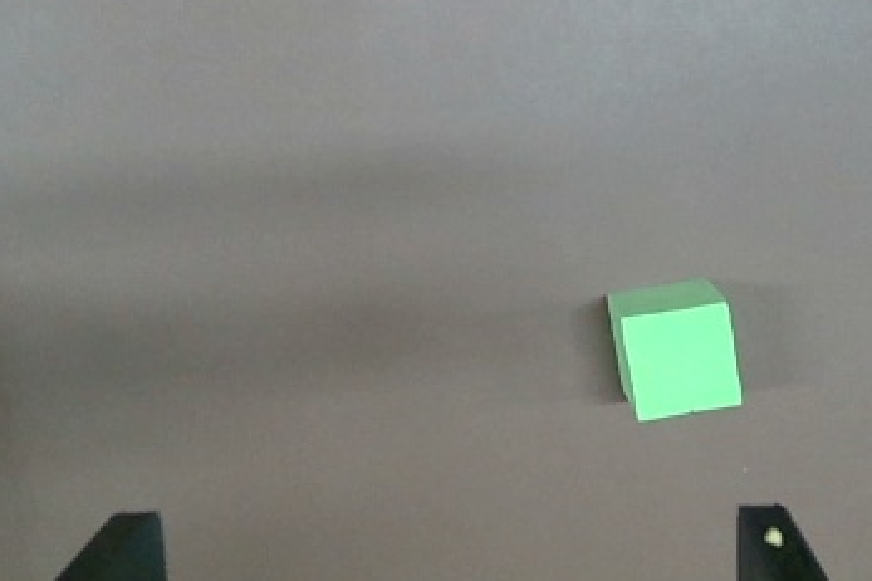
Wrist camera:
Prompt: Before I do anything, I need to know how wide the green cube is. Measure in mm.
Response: 62 mm

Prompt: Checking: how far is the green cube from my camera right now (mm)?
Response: 529 mm

